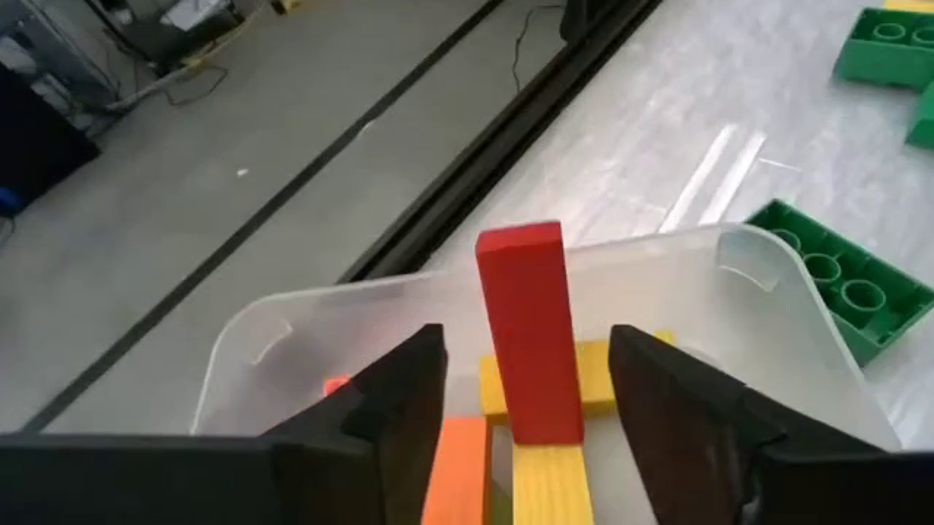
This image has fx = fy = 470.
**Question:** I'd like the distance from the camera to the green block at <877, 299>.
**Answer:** 169 millimeters

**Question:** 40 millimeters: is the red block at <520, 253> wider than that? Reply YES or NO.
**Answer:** NO

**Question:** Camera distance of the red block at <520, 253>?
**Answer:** 136 millimeters

